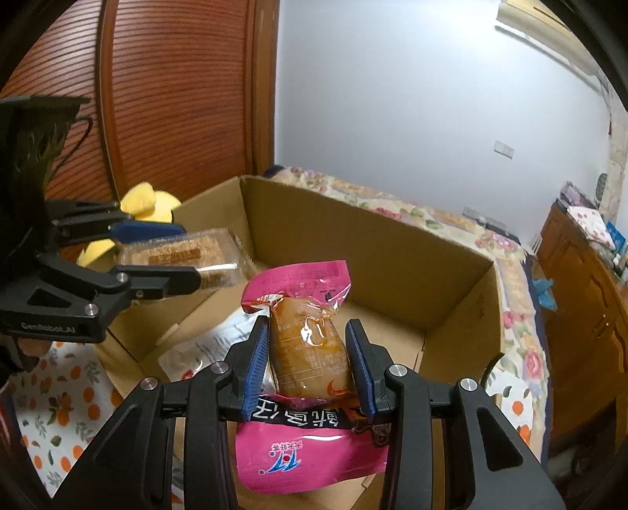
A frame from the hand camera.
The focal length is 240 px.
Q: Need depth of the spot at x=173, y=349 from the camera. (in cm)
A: 21.8cm
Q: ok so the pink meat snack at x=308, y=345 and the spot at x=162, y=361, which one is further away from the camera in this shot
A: the spot at x=162, y=361
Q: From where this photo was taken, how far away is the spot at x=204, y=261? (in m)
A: 0.139m
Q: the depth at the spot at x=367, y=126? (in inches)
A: 65.1in
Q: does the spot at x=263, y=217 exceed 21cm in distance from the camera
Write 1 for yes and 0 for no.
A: 1
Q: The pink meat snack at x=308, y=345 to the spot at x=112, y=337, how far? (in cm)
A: 20.9cm
